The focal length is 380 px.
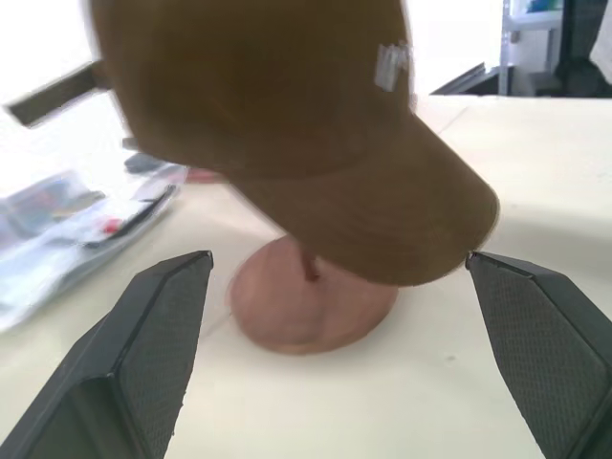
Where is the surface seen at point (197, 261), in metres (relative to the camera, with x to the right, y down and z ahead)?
(-0.027, 0.008, 0.093)

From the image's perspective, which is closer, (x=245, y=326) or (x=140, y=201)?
(x=245, y=326)

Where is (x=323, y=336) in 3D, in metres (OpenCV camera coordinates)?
(0.012, 0.074, 0.263)

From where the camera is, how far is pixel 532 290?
7.5 centimetres

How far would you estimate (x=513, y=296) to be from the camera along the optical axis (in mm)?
82

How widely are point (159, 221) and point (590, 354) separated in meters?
0.47

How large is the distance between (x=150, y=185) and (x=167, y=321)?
0.50 meters

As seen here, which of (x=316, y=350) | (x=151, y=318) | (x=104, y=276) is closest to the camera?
(x=151, y=318)

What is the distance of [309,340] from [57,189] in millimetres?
438

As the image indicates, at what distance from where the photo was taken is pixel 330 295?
0.963 feet

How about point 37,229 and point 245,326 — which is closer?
point 245,326

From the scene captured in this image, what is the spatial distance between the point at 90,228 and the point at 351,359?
1.210 feet

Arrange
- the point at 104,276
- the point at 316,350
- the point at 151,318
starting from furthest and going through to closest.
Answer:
1. the point at 104,276
2. the point at 316,350
3. the point at 151,318

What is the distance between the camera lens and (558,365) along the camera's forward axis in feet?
0.22

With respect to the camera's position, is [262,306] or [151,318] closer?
[151,318]

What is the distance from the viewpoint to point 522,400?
0.252ft

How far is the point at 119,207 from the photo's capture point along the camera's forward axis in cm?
49.0

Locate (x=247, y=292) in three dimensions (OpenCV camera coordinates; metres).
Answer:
(-0.049, 0.051, 0.315)

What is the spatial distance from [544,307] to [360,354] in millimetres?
199

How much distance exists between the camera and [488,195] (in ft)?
0.64

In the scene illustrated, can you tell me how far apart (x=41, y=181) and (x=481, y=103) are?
0.68 meters

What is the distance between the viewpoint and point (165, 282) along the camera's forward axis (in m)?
0.07

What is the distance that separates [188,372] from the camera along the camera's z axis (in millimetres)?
82
